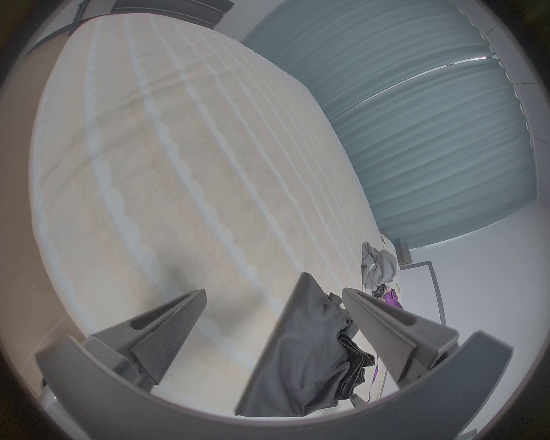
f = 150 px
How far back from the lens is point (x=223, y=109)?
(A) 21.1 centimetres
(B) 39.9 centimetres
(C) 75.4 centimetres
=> A
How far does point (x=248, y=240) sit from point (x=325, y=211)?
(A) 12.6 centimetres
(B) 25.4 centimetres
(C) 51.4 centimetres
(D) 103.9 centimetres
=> B
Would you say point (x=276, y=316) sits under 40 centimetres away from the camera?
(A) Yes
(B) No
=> A
